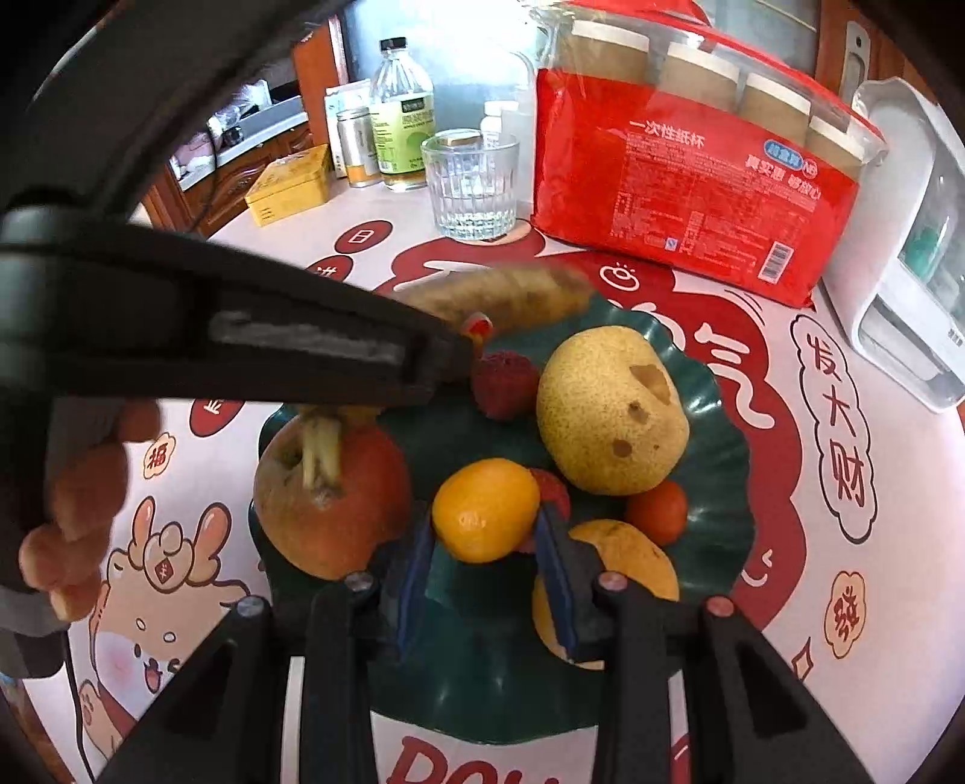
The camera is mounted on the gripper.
the small orange at <484, 510> how wide
My estimate is 3.6 cm.

What depth would a depth sensor at the camera report for the small orange at <484, 510>?
That's 10.8 cm.

What's the camera depth reading for the dark green scalloped plate?
Roughly 11.8 cm.

